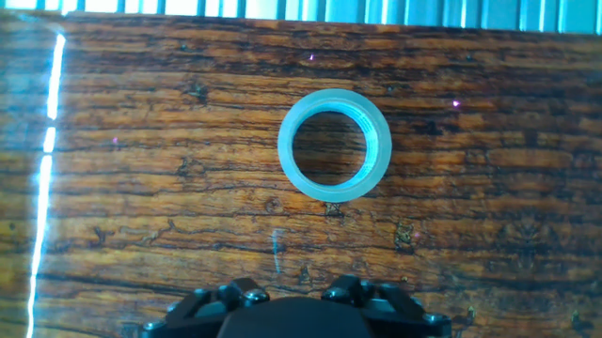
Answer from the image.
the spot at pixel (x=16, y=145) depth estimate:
42.4cm
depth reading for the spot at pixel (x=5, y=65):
42.4cm
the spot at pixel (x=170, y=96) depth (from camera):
42.6cm
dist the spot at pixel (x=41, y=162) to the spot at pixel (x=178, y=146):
13.5cm
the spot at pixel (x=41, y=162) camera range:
42.4cm
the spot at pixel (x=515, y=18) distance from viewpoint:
43.3cm
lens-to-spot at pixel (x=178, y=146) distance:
42.6cm
